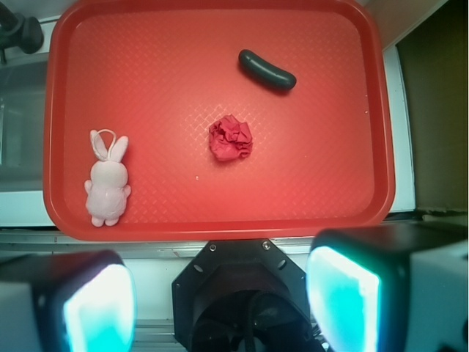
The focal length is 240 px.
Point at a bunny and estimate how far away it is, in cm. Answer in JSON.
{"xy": [108, 183], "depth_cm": 24.9}
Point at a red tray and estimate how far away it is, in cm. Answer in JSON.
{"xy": [330, 183], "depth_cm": 28.8}
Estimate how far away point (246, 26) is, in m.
0.30
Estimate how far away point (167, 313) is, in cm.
27.7
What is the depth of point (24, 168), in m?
0.28
